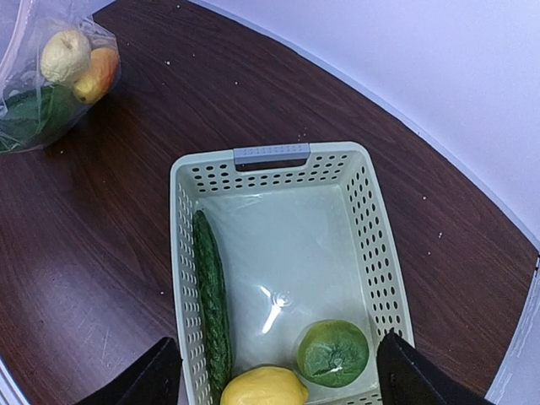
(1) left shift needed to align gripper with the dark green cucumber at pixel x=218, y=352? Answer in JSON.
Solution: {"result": true}
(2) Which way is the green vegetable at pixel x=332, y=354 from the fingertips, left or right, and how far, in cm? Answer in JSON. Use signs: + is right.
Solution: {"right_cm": 5.4}
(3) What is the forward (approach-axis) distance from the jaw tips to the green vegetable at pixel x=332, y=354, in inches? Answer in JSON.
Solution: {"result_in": 3.9}
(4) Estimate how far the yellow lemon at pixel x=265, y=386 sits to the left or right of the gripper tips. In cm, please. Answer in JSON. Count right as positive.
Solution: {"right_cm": -1.0}
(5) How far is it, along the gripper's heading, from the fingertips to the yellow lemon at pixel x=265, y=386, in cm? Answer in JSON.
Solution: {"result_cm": 7.8}
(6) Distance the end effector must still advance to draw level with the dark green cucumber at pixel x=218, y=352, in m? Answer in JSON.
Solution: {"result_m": 0.112}
